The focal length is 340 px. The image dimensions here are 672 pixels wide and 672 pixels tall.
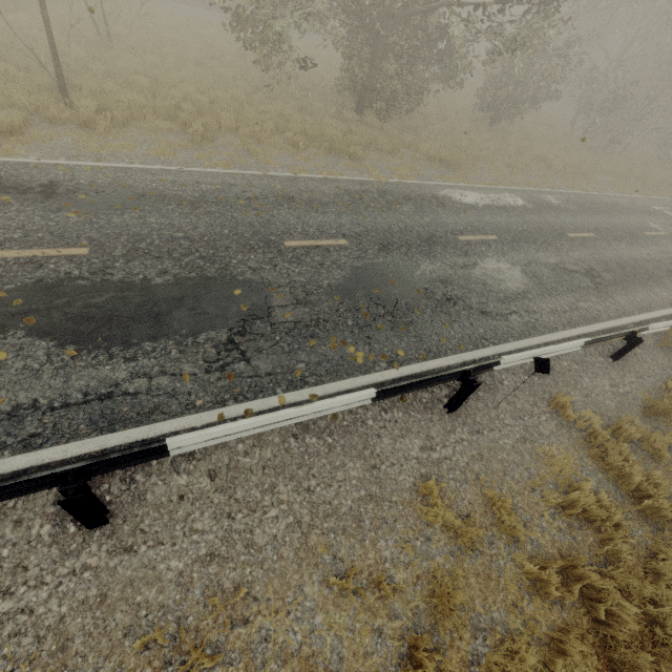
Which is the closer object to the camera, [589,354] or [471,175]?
[589,354]

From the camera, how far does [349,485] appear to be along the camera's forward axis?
4496 mm

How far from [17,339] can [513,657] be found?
7.20m

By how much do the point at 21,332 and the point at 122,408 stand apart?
1874mm

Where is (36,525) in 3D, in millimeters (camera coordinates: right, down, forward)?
(-3102, 1961, 3477)

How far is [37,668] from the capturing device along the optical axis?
287 cm

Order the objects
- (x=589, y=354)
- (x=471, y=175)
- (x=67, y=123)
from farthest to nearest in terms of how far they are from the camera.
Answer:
(x=471, y=175) > (x=67, y=123) > (x=589, y=354)

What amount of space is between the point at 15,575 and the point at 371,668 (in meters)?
3.57

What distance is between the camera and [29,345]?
4504 mm

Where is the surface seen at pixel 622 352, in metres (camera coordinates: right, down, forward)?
(6.47, 0.37, 7.60)

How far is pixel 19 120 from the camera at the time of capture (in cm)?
808

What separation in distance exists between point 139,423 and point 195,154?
8609mm

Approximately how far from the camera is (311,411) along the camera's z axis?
4.14m

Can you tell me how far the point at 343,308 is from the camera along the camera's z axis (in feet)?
21.2

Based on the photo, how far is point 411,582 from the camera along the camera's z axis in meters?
3.93

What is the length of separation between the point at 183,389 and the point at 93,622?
2.47m

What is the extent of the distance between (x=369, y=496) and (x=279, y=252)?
195 inches

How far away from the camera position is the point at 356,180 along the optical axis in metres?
10.8

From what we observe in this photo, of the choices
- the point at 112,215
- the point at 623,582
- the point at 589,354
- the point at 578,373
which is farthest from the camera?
the point at 589,354

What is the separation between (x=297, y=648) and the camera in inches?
131

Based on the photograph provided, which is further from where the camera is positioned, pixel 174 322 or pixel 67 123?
pixel 67 123

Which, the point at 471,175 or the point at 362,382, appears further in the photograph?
the point at 471,175
